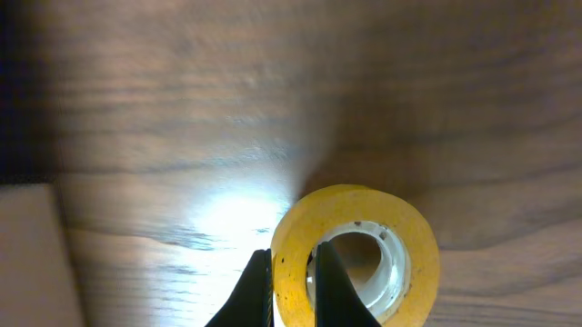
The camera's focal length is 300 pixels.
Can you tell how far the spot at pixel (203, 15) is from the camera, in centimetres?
Estimated at 11.3 centimetres.

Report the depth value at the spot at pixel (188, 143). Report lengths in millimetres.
It's roughly 124 millimetres from the lens.

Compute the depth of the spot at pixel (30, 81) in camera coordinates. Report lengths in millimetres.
Estimated at 132 millimetres.

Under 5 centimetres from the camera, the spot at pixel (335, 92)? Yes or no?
no

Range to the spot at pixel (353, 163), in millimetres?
Close to 114 millimetres.

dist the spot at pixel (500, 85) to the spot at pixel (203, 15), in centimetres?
Just about 11.0 centimetres.

